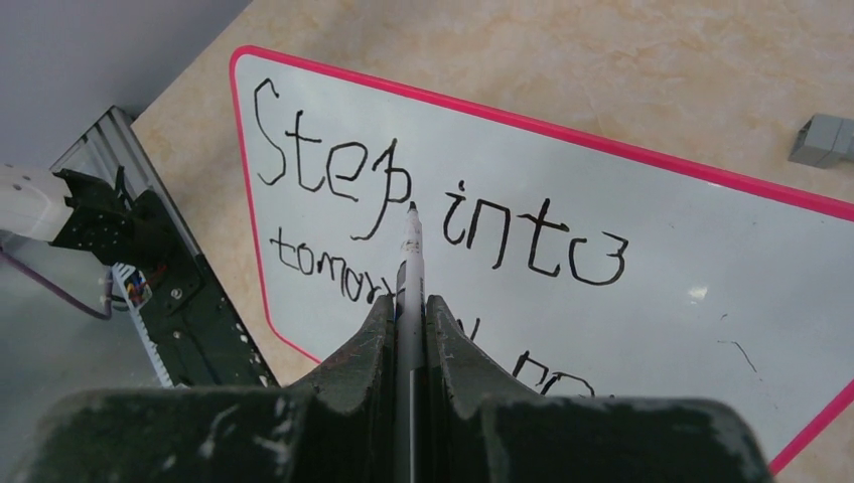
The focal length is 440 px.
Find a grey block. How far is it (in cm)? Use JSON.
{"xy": [826, 141], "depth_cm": 36.0}
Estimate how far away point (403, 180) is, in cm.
28.9
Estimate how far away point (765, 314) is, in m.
0.205
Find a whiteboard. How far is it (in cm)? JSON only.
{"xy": [705, 242], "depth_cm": 20.7}
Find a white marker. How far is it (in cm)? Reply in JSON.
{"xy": [411, 252], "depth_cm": 16.4}
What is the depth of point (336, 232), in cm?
34.9
